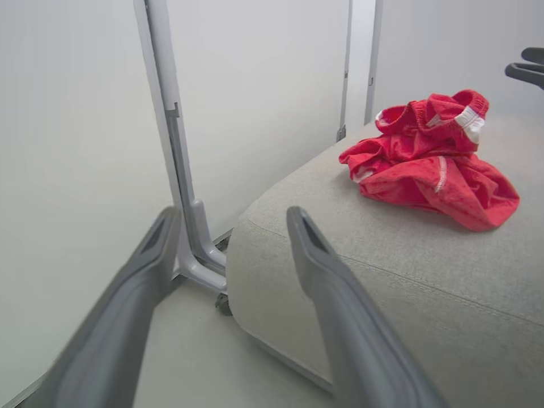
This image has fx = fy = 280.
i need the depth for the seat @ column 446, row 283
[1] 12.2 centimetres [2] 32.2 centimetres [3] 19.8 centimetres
2
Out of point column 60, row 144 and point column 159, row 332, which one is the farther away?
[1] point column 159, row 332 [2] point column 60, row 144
1
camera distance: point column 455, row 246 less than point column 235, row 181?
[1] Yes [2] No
1
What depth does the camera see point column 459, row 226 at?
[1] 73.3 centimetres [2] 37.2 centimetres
2
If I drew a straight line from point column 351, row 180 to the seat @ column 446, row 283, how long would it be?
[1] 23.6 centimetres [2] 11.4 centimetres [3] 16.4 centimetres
1
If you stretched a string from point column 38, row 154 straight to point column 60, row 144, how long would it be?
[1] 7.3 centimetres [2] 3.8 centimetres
2
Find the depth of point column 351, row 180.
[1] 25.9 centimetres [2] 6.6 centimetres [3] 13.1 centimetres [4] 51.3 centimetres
4
